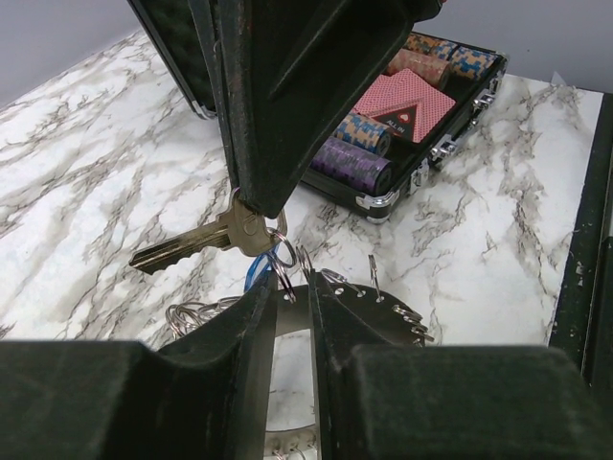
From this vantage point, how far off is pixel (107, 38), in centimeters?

63.0 centimeters

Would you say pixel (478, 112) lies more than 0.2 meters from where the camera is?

Yes

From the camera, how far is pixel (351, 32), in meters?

0.121 meters

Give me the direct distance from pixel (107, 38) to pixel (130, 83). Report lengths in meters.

0.168 meters

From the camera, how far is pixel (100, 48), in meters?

0.621 meters

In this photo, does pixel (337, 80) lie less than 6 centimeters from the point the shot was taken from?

No

